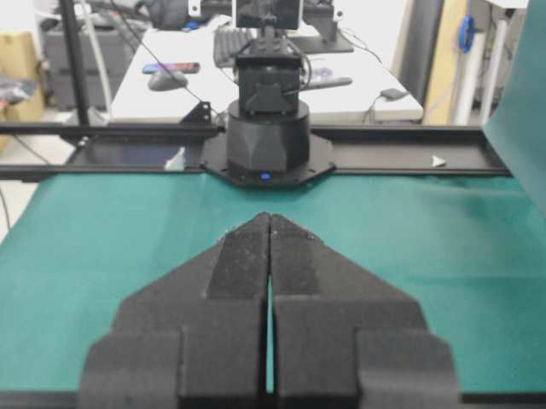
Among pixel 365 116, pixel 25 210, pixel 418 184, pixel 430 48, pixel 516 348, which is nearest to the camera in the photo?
pixel 516 348

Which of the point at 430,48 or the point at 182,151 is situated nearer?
the point at 182,151

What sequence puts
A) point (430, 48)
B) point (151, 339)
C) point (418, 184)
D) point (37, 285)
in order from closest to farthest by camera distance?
1. point (151, 339)
2. point (37, 285)
3. point (418, 184)
4. point (430, 48)

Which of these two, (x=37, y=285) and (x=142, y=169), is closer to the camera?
(x=37, y=285)

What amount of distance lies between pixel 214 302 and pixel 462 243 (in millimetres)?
632

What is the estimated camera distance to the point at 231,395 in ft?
0.254

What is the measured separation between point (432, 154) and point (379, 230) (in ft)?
0.890

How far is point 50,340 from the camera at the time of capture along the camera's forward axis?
51.9 centimetres

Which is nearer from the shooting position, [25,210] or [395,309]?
[395,309]

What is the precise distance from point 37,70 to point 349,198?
3199mm

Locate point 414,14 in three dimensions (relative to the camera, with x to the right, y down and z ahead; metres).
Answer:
(0.632, -0.869, 2.422)

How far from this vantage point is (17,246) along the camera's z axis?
65.2 cm

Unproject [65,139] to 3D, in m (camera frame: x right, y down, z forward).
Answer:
(-0.345, -0.124, 0.935)

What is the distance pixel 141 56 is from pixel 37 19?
7.749 feet

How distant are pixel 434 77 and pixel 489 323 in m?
2.107

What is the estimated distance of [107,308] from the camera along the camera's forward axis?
560 mm

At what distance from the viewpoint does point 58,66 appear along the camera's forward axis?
3.341 metres

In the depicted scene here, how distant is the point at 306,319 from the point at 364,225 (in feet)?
2.066

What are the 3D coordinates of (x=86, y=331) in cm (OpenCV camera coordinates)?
(-17.5, 11.4, 52.9)

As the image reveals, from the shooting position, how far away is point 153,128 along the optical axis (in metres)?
0.935

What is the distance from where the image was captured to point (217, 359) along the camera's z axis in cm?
8.0

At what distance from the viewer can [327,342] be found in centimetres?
8.2

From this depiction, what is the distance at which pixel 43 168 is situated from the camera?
818 millimetres
